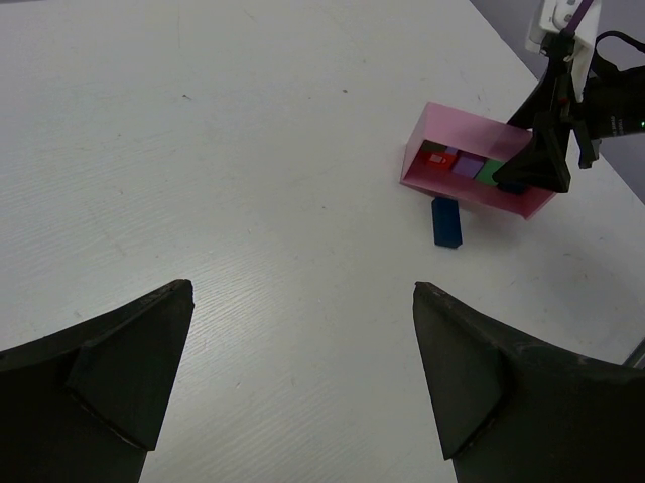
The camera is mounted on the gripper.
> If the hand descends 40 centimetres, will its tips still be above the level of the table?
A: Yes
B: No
B
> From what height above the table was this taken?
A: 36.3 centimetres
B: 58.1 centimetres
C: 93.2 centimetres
A
